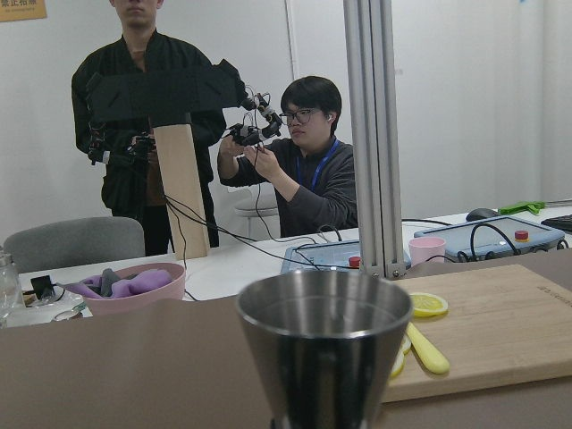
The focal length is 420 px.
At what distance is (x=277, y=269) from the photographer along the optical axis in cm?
107.0

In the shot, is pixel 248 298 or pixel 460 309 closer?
pixel 248 298

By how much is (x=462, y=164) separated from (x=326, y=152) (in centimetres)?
150.6

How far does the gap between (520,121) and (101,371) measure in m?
2.54

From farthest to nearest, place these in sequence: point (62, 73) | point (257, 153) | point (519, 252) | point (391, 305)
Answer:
1. point (62, 73)
2. point (257, 153)
3. point (519, 252)
4. point (391, 305)

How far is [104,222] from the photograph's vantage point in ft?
4.42

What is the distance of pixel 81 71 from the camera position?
1609 millimetres

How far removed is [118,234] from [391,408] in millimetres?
1171

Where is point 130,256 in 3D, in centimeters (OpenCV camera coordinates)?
(-50.5, 12.7, 135.0)

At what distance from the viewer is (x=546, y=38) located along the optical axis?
219.4cm

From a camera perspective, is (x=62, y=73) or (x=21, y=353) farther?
(x=62, y=73)

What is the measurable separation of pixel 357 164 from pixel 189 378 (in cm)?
36.7

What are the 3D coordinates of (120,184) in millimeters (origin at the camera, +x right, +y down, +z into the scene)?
(-644, -125, 1611)

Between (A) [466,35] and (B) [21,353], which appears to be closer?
(B) [21,353]

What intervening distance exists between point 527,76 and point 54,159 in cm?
266.7

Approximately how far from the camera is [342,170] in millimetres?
1461

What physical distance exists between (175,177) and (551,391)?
3.406ft

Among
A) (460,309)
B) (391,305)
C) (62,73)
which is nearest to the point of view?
(391,305)

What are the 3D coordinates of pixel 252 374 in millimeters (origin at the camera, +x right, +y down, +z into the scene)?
(-36, 170, 446)

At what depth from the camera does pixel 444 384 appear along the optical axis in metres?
0.38

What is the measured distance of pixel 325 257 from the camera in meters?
1.03

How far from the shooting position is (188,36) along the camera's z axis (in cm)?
231.3

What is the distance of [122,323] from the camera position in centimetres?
60.9
